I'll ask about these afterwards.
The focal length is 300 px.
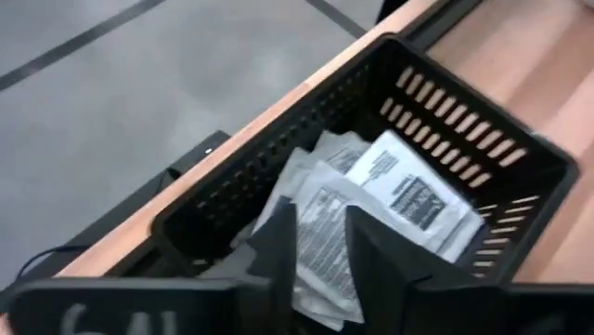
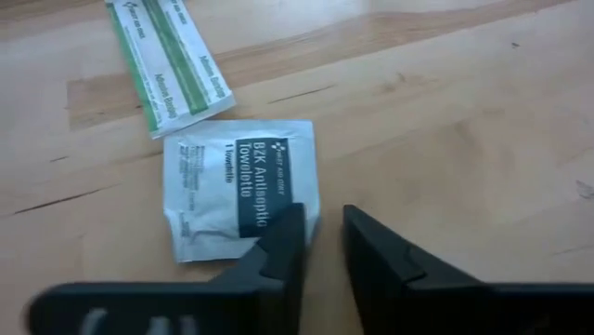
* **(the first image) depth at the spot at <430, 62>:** 152 millimeters
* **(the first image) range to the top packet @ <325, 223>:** 114 millimeters
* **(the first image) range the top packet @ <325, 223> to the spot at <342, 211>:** 8 millimeters
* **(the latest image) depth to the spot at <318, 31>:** 120 millimeters
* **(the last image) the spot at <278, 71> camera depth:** 116 millimeters
